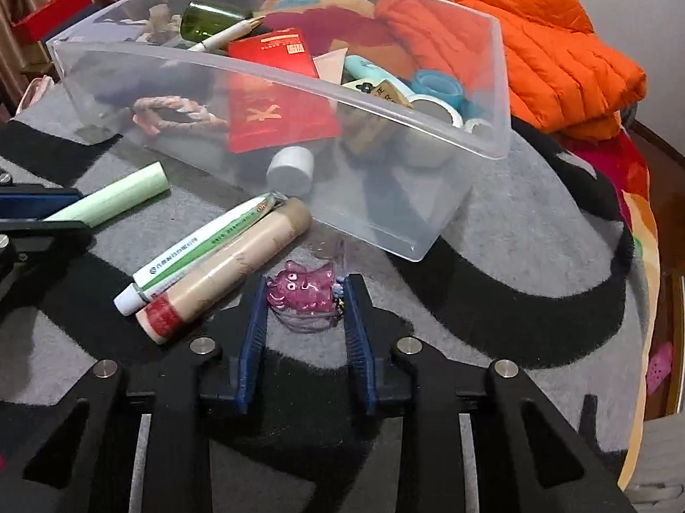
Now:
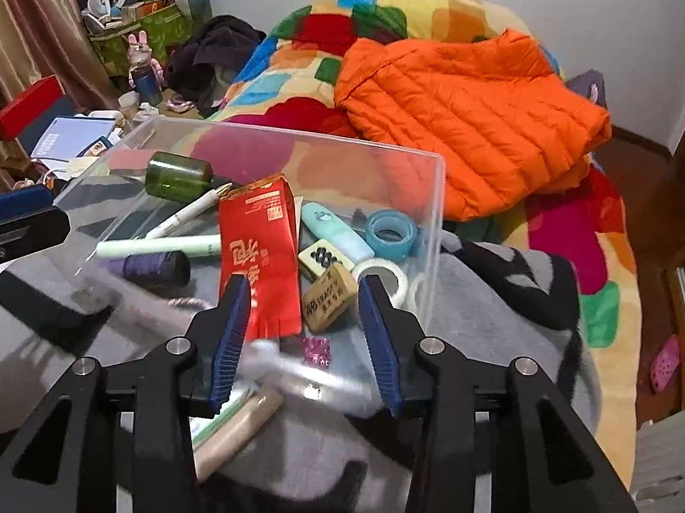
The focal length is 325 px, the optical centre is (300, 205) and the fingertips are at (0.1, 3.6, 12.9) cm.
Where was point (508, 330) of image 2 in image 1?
[561, 200]
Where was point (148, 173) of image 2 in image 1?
[186, 15]
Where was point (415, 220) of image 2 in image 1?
[463, 82]
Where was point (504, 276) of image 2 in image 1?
[554, 152]
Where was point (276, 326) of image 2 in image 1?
[304, 133]
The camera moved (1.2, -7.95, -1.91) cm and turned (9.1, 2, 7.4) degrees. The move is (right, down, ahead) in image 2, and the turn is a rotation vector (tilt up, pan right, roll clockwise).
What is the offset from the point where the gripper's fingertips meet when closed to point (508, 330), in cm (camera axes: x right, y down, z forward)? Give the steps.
Match in image 1: (561, 200)
Lens distortion: too large to triangulate
Depth by eye ≈ 17.0 cm
Right of the camera ≈ 13.7 cm
Down from the camera ≈ 8.3 cm
From the fingertips = (right, down, depth) - fingertips = (13.7, 8.3, 17.0) - (0.1, 3.6, 12.9) = (13.6, 4.7, 4.1) cm
Would the fingertips close on that exact spot? no
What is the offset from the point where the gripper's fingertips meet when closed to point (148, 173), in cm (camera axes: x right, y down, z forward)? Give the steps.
Match in image 1: (186, 15)
Lens distortion: too large to triangulate
Depth by eye ≈ 25.6 cm
Right of the camera ≈ -13.0 cm
Down from the camera ≈ -2.7 cm
From the fingertips = (right, down, depth) - fingertips = (-13.0, -2.7, 25.6) - (0.1, 3.6, 12.9) = (-13.1, -6.3, 12.7) cm
Would the fingertips close on that exact spot? no
